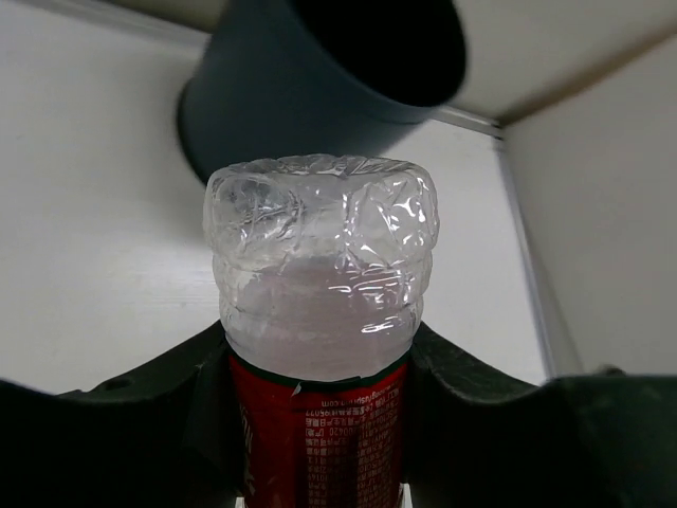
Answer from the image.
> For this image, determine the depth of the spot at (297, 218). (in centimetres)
9.0 cm.
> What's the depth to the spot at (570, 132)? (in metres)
Roughly 0.834 m from the viewpoint.
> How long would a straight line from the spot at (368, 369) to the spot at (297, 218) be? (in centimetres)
They're about 3.7 cm apart.
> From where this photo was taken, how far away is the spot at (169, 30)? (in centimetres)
I'd estimate 53.0 cm.
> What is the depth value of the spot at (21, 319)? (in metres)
0.374 m, roughly.
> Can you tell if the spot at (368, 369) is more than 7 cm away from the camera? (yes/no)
Yes.
